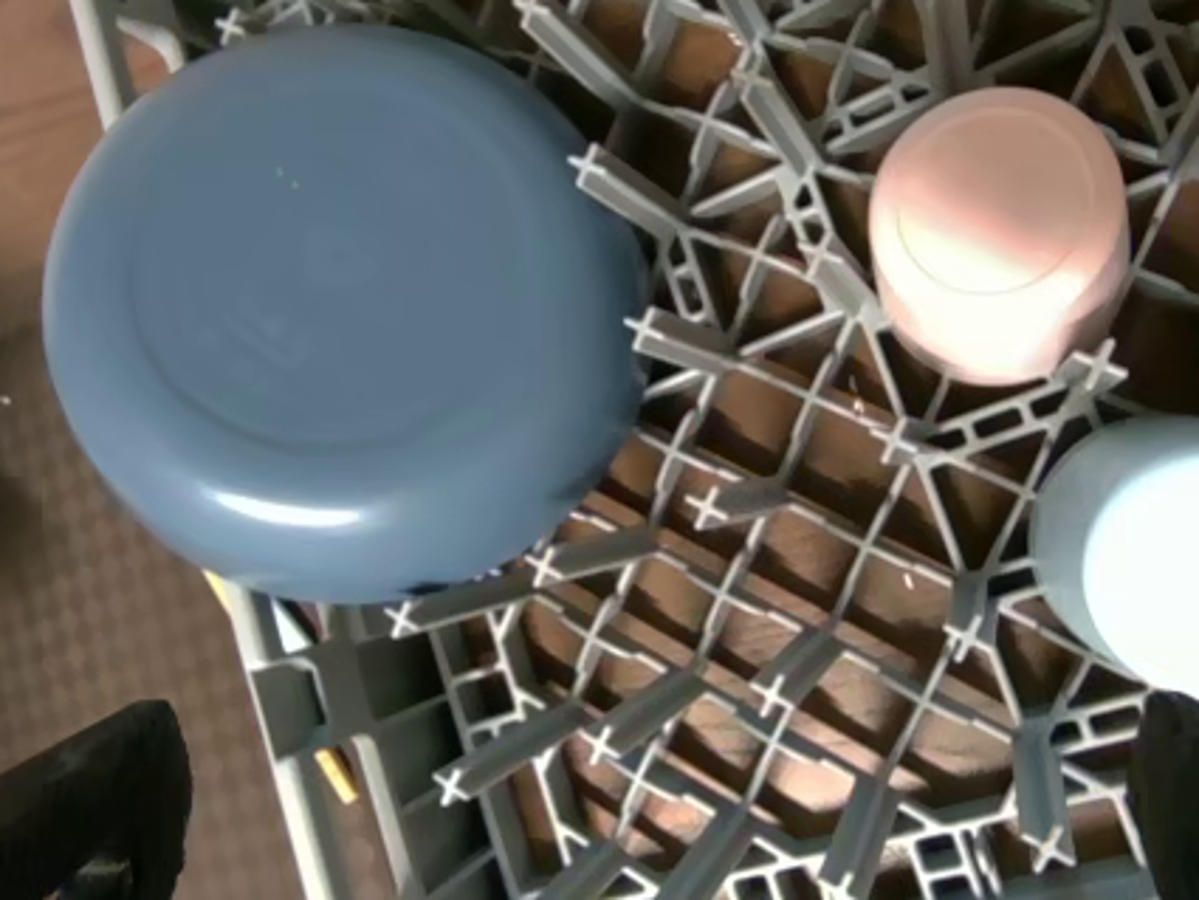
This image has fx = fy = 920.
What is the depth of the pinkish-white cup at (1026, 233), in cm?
20.4
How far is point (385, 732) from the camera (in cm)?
33.2
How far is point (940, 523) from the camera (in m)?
0.305
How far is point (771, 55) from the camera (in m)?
0.332
